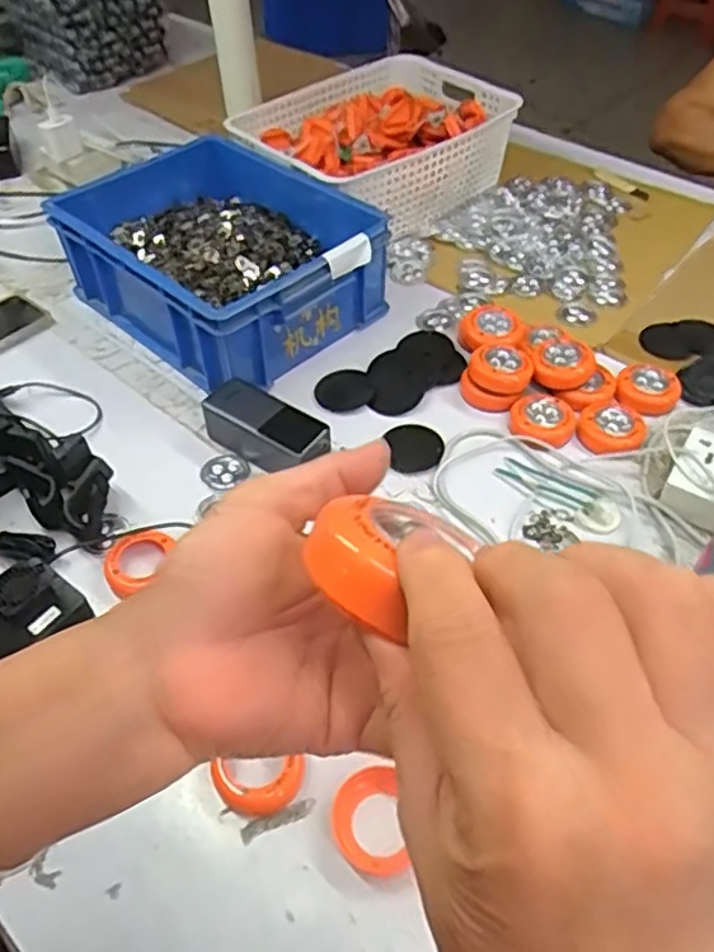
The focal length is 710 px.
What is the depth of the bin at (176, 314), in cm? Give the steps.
Opposite edges: (51, 226), (388, 228)
Real span ≈ 41.1 cm
Span in pixels = √((388 - 51)² + (228 - 226)²) = 337 px
Distance = focal length × real span / span in pixels = 710 × 41.1 / 337 = 86.6 cm
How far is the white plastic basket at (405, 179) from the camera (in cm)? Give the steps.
Opposite edges: (225, 128), (522, 100)
Real span ≈ 43.2 cm
Span in pixels = √((522 - 225)² + (128 - 100)²) = 298 px
Distance = focal length × real span / span in pixels = 710 × 43.2 / 298 = 102.9 cm
